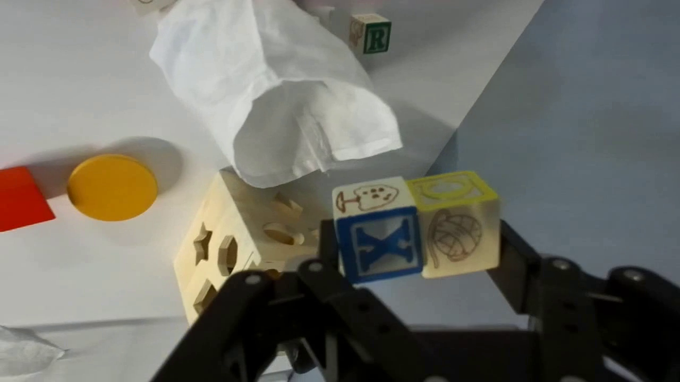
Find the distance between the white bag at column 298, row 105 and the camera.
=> Somewhere near 31.0 cm.
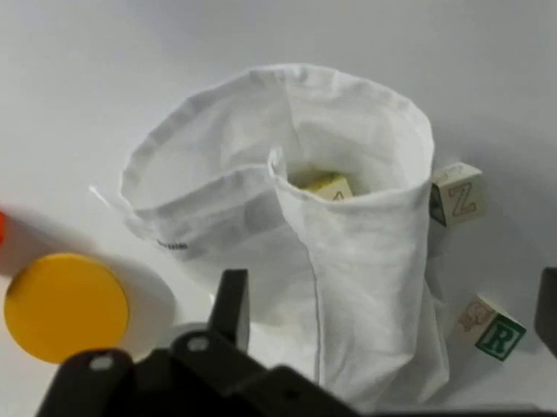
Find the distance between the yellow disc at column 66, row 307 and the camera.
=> Somewhere near 32.9 cm.
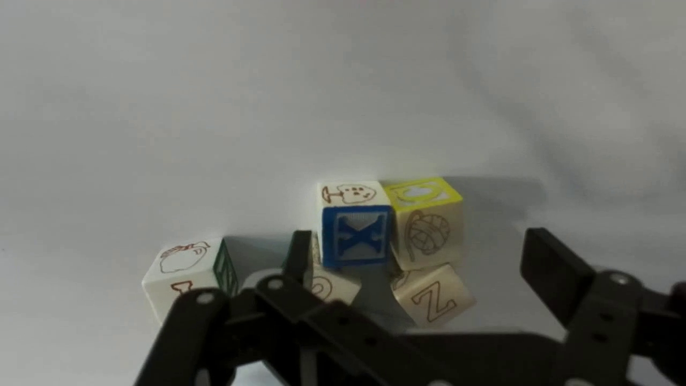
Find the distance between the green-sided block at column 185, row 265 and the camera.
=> Somewhere near 17.2 cm.
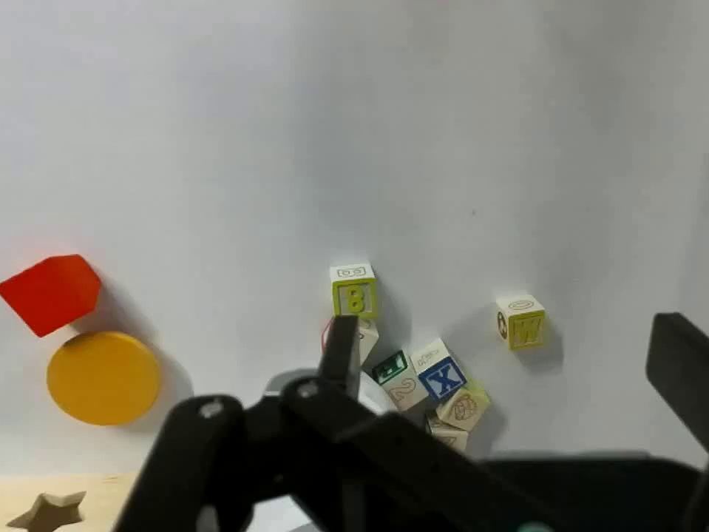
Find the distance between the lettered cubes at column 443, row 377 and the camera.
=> Somewhere near 40.5 cm.
